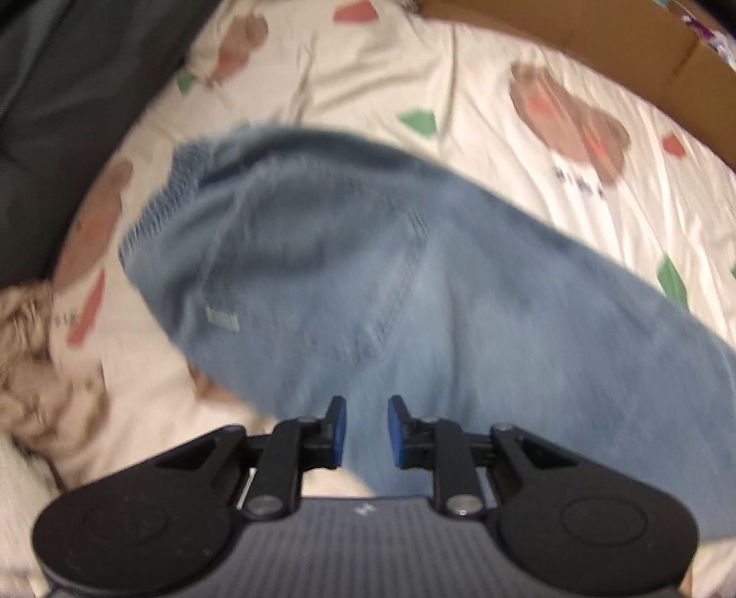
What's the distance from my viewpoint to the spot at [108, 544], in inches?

around 1.5 in

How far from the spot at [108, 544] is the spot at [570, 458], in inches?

around 4.0 in

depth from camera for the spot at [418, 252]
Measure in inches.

around 9.5 in

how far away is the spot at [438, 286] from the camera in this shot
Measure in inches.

around 9.4 in

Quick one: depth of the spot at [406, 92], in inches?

around 12.2 in

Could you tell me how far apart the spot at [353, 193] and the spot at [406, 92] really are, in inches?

around 7.0 in

